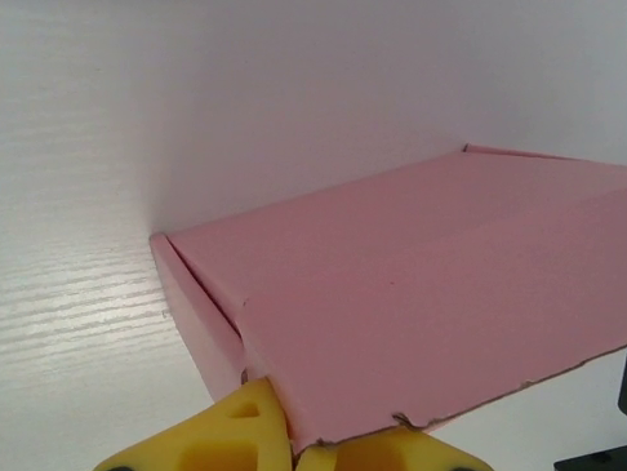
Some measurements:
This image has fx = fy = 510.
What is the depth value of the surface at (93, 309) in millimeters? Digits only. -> 188
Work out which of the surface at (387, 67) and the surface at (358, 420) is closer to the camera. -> surface at (358, 420)
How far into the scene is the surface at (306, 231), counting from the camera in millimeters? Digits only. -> 165
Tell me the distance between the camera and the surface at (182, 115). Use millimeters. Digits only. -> 177
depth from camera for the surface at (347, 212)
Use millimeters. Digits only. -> 179
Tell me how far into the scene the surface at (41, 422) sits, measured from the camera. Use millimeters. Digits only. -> 192
